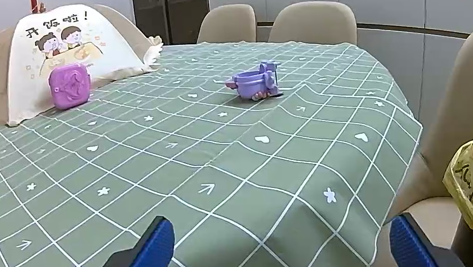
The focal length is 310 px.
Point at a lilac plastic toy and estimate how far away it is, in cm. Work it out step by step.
Position in the image: (257, 82)
Edges: (225, 84), (277, 79)
Span in pixels = √((277 − 225)² + (84 − 79)²) = 52 px
Real span ≈ 7.7 cm
Distance = focal length × real span ÷ span in pixels = 310 × 7.7 ÷ 52 = 45.9 cm
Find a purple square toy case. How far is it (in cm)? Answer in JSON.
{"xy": [70, 85], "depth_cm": 49.4}
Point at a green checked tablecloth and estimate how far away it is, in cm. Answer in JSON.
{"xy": [192, 165], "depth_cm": 29.4}
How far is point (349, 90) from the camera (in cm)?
47.5
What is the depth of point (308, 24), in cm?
121.8
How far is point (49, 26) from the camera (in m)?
0.565
